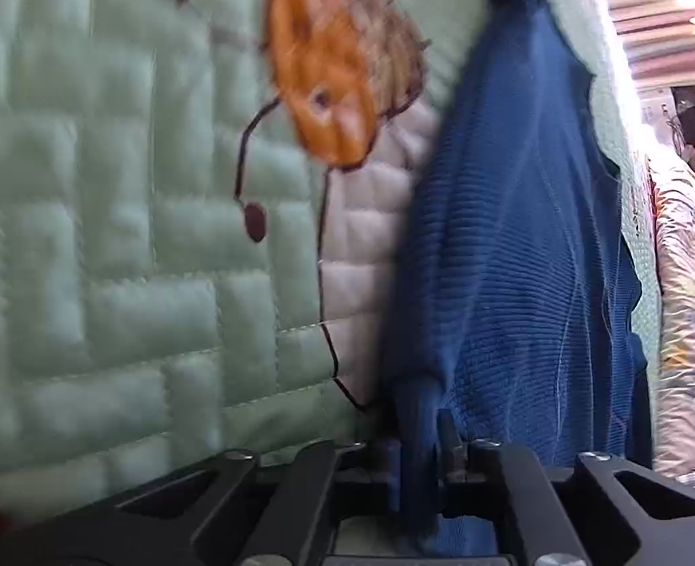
**Question:** Say the depth of the surface at (660, 269).
**Answer:** about 126.4 centimeters

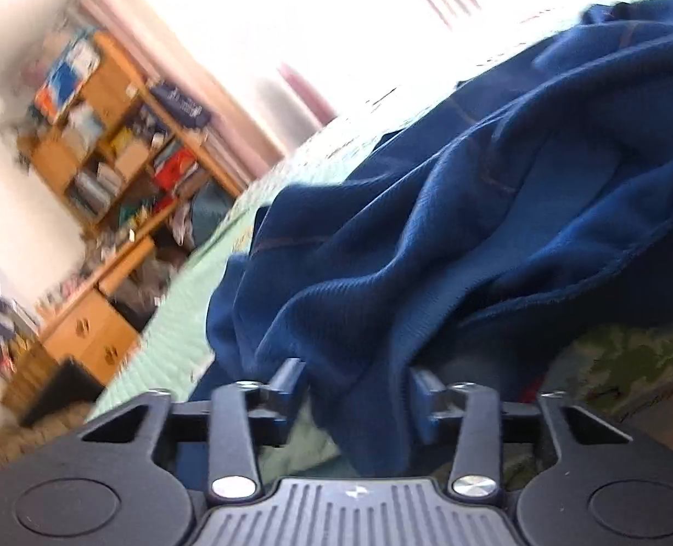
**Question:** Say the depth of the surface at (568, 461).
**Answer:** about 5.9 centimeters

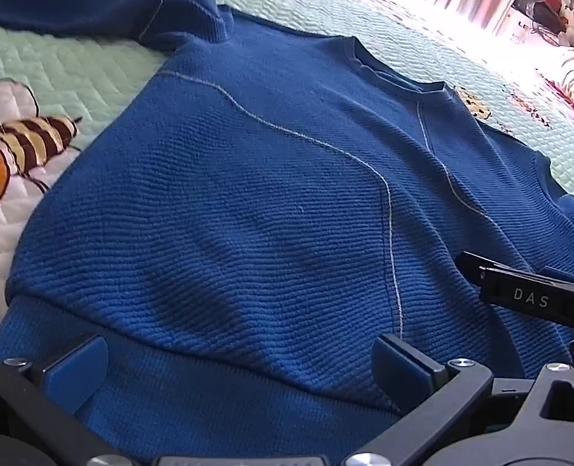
**Question:** Say the depth of the surface at (37, 183).
**Answer:** about 19.1 centimeters

